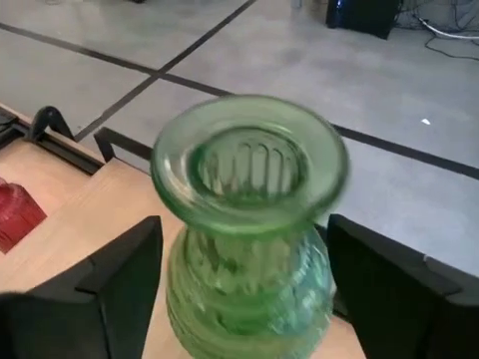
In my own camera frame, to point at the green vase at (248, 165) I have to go up.
